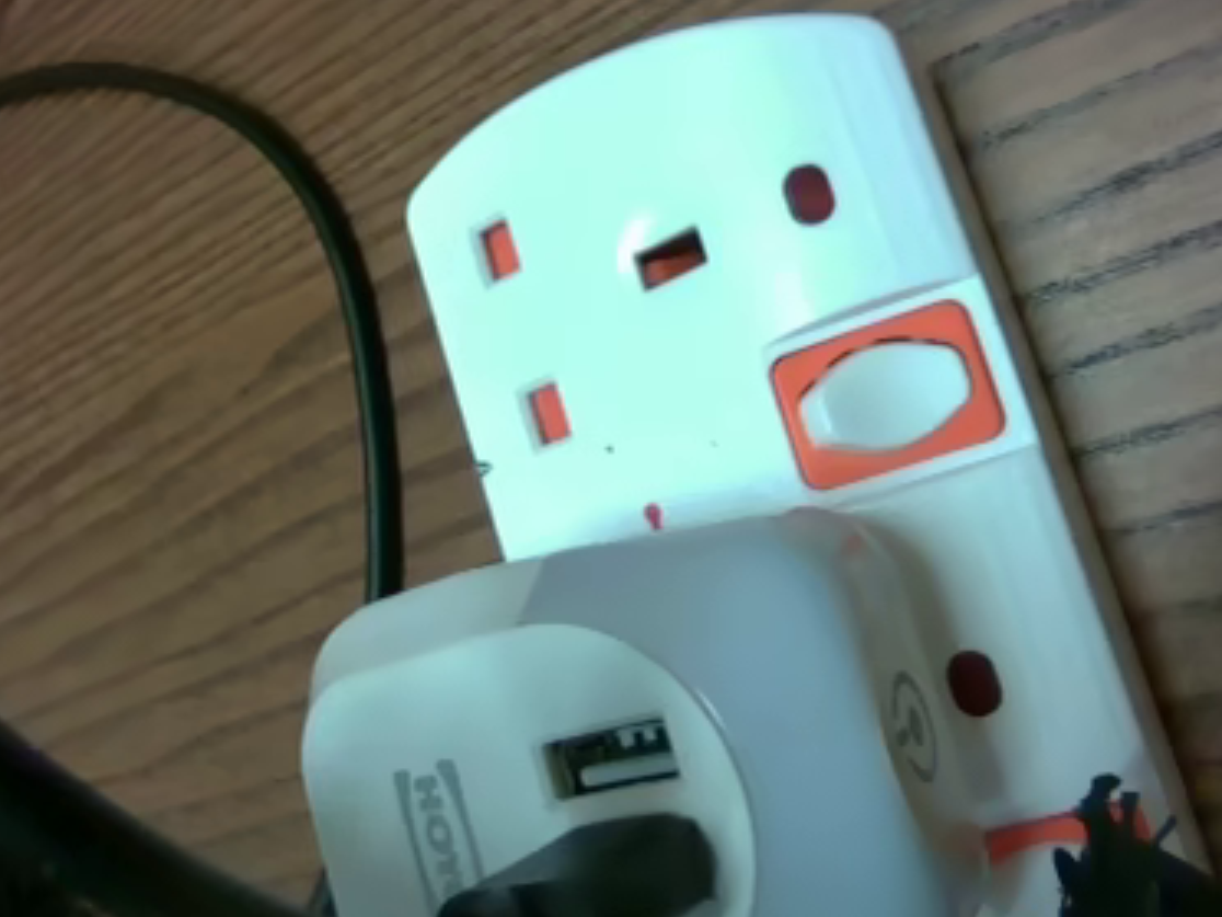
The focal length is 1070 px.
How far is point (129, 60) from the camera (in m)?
0.214
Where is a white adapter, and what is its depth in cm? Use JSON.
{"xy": [655, 675], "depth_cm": 9.1}
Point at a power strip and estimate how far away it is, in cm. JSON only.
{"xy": [730, 320], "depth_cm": 12.1}
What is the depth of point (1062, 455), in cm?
12.4
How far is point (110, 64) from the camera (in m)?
0.214
